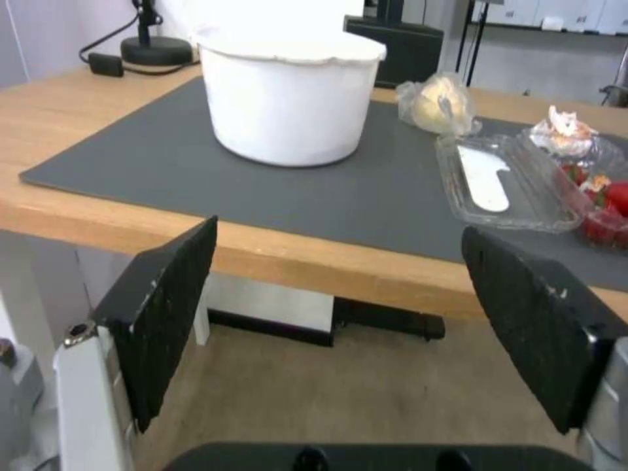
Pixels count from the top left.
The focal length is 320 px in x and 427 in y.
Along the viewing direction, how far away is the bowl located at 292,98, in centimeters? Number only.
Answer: 30.3
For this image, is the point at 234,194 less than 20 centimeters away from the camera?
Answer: no
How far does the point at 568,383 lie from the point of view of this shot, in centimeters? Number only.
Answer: 7.8
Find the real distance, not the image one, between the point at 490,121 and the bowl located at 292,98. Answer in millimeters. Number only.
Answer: 442
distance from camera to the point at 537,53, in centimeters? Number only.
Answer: 285.9
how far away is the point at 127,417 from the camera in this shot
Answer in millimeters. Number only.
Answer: 71
